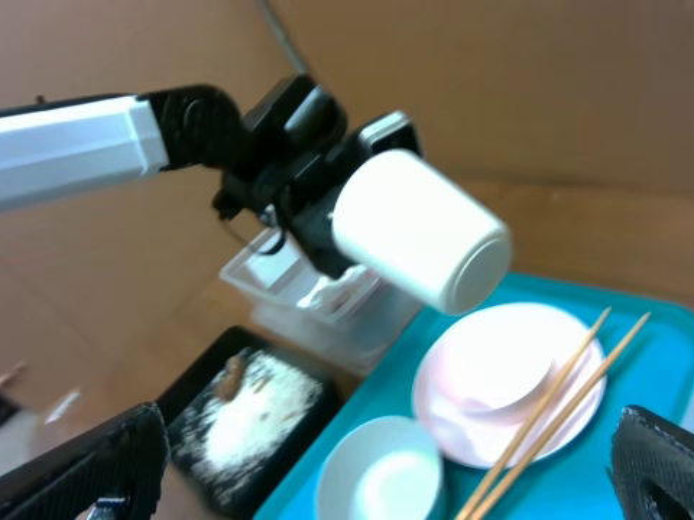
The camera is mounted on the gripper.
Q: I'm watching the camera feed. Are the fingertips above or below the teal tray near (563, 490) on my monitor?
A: above
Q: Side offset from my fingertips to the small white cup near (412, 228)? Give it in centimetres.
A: right 1.2cm
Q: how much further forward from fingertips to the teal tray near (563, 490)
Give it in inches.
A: approx. 7.4in
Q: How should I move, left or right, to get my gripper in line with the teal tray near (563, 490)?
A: right
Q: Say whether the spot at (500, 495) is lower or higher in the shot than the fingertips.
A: lower
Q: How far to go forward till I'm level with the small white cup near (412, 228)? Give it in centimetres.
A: approx. 15.4cm
